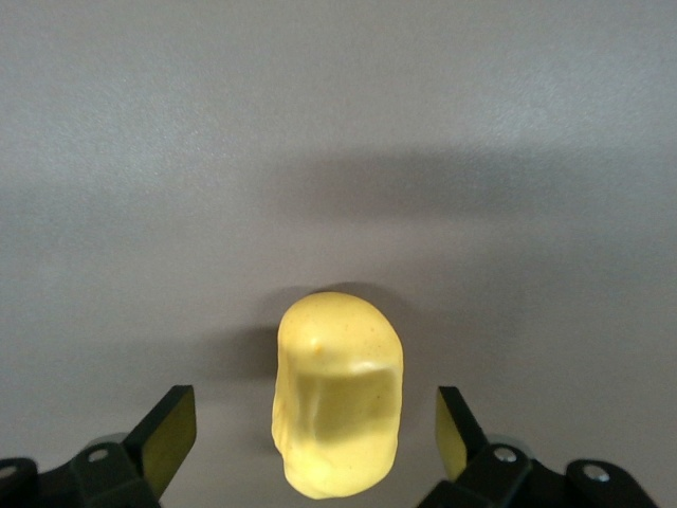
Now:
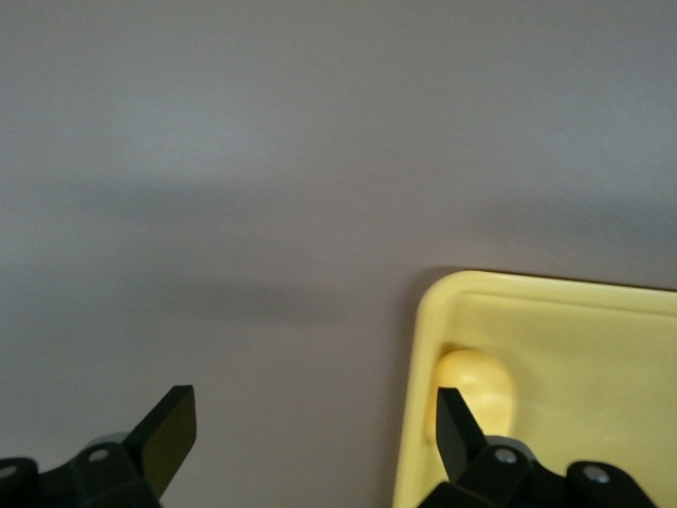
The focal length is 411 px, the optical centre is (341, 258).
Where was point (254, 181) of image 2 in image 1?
[629, 126]
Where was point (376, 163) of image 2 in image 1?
out of view
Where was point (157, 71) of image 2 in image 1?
out of view
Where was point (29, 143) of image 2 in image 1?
[154, 85]
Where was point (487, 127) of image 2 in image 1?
out of view
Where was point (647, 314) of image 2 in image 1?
out of view
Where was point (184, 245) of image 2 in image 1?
[490, 253]
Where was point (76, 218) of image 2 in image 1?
[264, 229]
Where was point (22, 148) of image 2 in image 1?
[139, 98]
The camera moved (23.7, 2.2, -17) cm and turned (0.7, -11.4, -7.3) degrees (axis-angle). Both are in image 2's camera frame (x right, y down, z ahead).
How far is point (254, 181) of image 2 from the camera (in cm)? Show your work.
In image 1: (629, 126)
Lens distortion: small
Without the rotation = (629, 126) rotated by (-0.7, 11.4, 7.3) degrees = (790, 157)
Disparity in x = 790 − 254 = 536 px
Pixels from centre = 790 − 341 = 449 px
Depth = (focal length × move right − pixels from centre × move ahead) / disparity = (411 × 23.7 − 449 × (-17)) / 536 = (9740.7 − (-7633)) / 536 = 17373.7 / 536 = 32.4 cm
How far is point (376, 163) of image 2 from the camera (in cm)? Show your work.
In image 1: out of view, so can't triangulate
Depth by eye ≈ 30.2 cm
